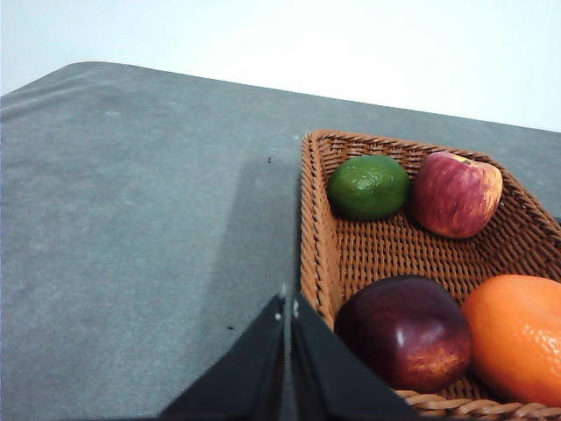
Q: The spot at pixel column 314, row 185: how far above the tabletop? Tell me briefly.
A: Its height is 64 mm.
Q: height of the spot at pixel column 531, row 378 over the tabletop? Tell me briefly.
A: It's 49 mm up.
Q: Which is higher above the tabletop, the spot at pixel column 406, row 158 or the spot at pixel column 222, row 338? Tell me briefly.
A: It's the spot at pixel column 406, row 158.
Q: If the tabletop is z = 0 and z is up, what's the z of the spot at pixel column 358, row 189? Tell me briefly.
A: Its height is 51 mm.
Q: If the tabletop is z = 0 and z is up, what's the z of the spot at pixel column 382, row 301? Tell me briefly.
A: It's 66 mm up.
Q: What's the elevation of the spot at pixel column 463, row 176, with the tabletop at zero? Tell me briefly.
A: Its height is 76 mm.
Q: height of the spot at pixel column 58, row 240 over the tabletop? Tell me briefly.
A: Its height is 0 mm.
